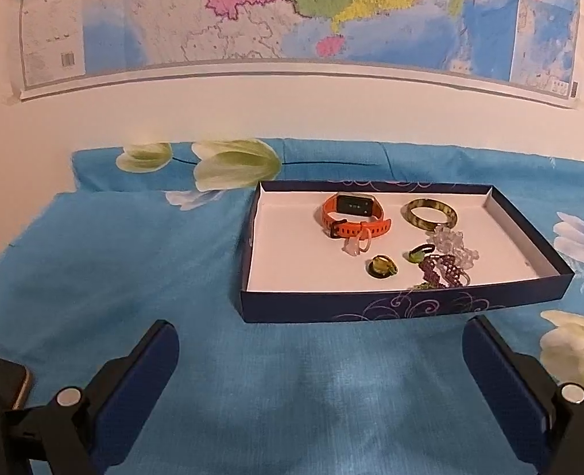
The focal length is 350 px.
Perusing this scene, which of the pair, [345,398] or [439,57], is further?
[439,57]

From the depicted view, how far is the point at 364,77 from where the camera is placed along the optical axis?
0.43 m

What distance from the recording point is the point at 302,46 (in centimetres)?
41.0

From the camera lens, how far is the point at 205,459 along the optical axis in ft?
0.55

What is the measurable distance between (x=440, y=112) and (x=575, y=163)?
0.979 feet

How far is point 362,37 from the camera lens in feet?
1.32

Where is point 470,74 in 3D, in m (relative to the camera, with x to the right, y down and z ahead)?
(0.254, -0.233, 0.421)

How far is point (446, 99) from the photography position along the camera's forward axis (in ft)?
1.46

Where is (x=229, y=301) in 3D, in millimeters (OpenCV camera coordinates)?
(-51, 52, 280)

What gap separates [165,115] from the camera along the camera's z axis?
1.507 feet

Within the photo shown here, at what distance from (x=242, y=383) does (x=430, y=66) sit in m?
0.45

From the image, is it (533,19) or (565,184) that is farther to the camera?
(565,184)

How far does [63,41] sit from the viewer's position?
1.268ft

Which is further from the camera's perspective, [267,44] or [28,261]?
[267,44]

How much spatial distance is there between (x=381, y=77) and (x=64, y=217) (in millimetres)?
454

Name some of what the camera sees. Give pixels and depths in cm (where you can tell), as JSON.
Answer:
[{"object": "green ring", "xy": [382, 267]}, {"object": "blue flower-print cloth", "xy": [260, 425], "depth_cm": 19.1}, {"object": "shallow dark-blue tray", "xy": [403, 304], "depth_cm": 25.2}, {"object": "clear beaded bracelet", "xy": [455, 247]}, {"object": "green-and-yellow bangle", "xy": [429, 213]}, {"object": "orange watch", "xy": [355, 218]}]

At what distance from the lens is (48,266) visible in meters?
0.30

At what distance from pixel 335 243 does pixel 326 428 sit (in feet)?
0.63
